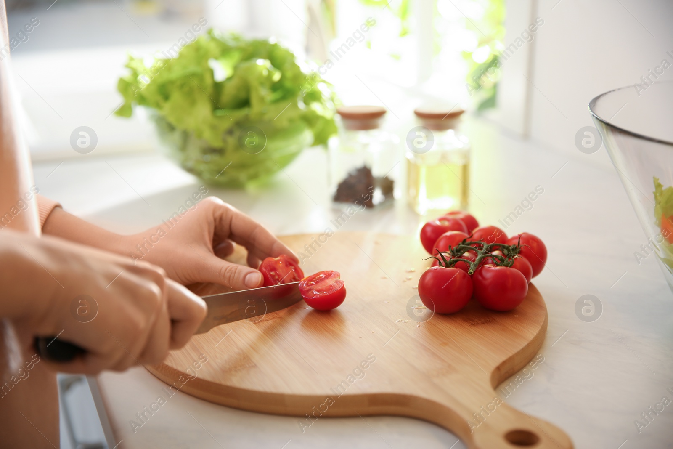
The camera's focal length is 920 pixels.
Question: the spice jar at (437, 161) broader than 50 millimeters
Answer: yes

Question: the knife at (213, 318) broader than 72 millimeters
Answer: no

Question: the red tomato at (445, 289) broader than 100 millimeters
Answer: no

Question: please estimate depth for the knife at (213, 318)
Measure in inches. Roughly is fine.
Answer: 30

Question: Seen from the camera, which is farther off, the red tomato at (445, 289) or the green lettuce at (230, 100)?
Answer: green lettuce

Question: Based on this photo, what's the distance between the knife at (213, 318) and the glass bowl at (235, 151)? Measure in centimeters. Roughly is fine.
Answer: 35

